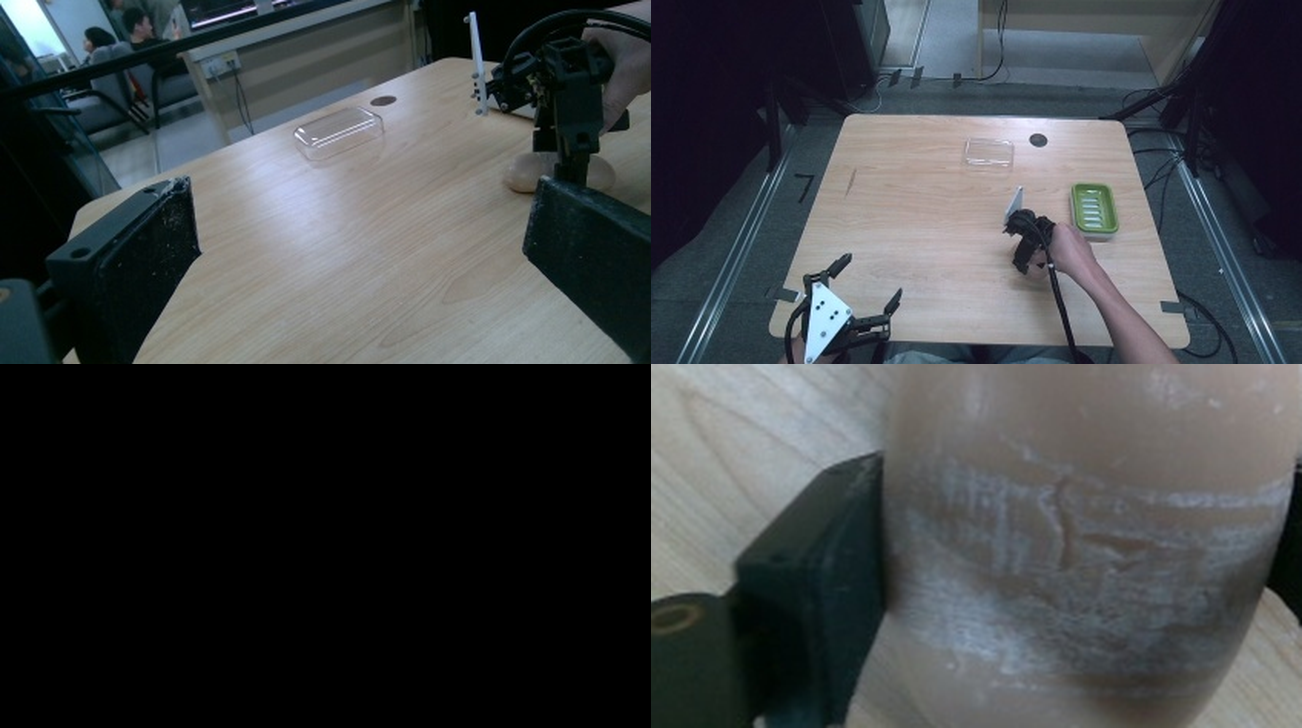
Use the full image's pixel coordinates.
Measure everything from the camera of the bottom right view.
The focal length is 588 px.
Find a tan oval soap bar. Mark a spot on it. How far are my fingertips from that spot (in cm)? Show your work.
Where the fingertips would meet: at (1095, 519), depth ≈ 11.2 cm
Tan oval soap bar: at (1092, 476), depth ≈ 7.0 cm
Ahead = object depth - fingertip depth = 7.0 - 11.2 = -4.2 cm
Right of the fingertips ≈ -0.4 cm
Down from the fingertips ≈ -0.8 cm
Distance = √(ahead² + right² + down²) = √((-4.2)² + (-0.4)² + (-0.8)²) = 4.3 cm
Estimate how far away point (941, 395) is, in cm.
7.2
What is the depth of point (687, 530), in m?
0.109
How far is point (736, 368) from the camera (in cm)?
9.6
